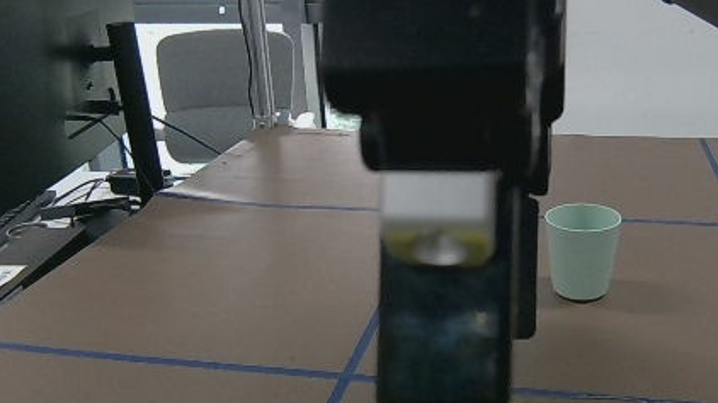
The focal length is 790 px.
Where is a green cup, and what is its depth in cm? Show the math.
Position in the image: (582, 230)
Edges: (581, 202), (591, 300)
Span in the image = sqrt((591 - 581)^2 + (300 - 202)^2) = 99 px
Actual span: about 10.5 cm
Depth = focal length * actual span / span in the image = 790 * 10.5 / 99 = 83.8 cm
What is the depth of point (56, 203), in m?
1.27
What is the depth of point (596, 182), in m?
1.14
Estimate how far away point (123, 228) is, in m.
1.01
